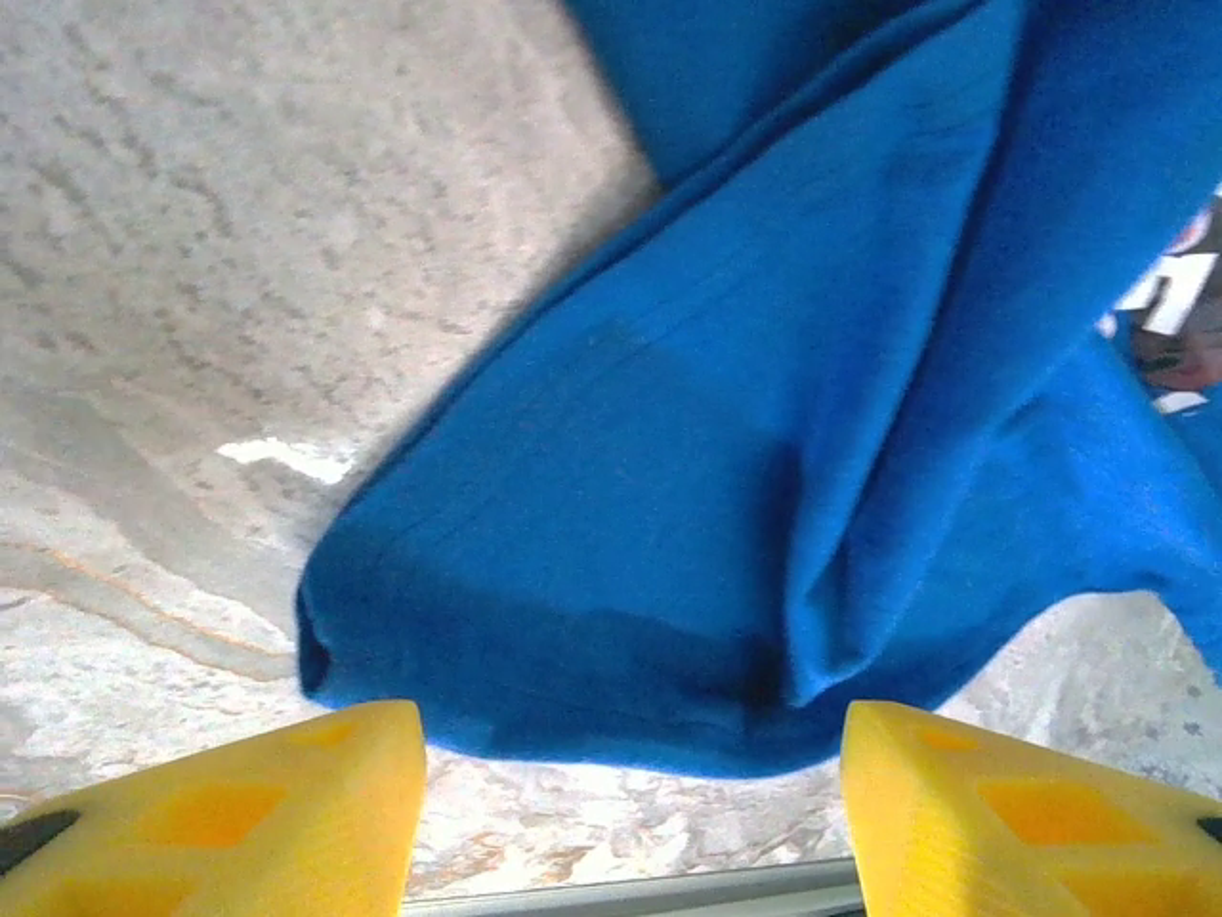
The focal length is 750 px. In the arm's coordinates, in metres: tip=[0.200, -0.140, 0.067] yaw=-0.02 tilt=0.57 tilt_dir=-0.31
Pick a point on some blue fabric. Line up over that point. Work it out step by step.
Blue fabric: pixel (762, 478)
Spot straight below the gripper: (464, 506)
Error right in the image ~ 0.065 m
Error up in the image ~ -0.016 m, after correcting for the viewing angle (in raw pixels, the point is above the landing spot)
Image right, in the arm's axes = (cos(yaw), sin(yaw)) = (cos(-0.02), sin(-0.02)) = (1.000, -0.020)
Image up, in the arm's axes = (-sin(yaw), cos(yaw)) = (0.020, 1.000)
Move = error right * image right + error up * image up = 0.065 * (1.000, -0.020) + (-0.016) * (0.020, 1.000) = (0.065, -0.017) m
Goal = tip + move = (0.200, -0.140) + (0.065, -0.017) = (0.265, -0.157) m
Distance to move = sqrt(0.065**2 + (-0.017)**2) = 0.067 m
Lined up before the move (within 0.02 m)? 0.067 >= 0.02, so no
